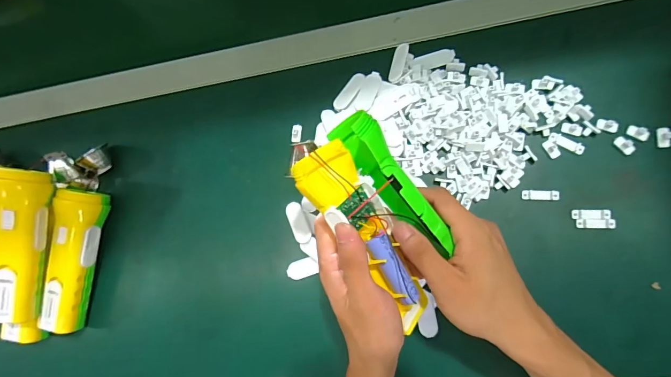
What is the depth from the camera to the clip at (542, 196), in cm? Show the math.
Edge pixels: (520, 195), (560, 195)
Physical size parallel to the image plane ≈ 4.1 cm
Apparent size = 560 − 520 = 40 px
Focal length ≈ 360 px
Depth = focal length × physical size ÷ apparent size = 360 × 4.1 ÷ 40 = 36.9 cm
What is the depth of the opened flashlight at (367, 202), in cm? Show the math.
Edge pixels: (306, 141), (436, 333)
Physical size parallel to the image plane ≈ 18.1 cm
Apparent size = √((436 − 306)² + (333 − 141)²) = 232 px
Depth = focal length × physical size ÷ apparent size = 360 × 18.1 ÷ 232 = 28.1 cm
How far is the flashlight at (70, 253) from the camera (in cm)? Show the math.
Edge pixels: (83, 191), (64, 335)
Physical size parallel to the image plane ≈ 17.0 cm
Apparent size = √((83 − 64)² + (335 − 191)²) = 145 px
Depth = focal length × physical size ÷ apparent size = 360 × 17.0 ÷ 145 = 42.2 cm
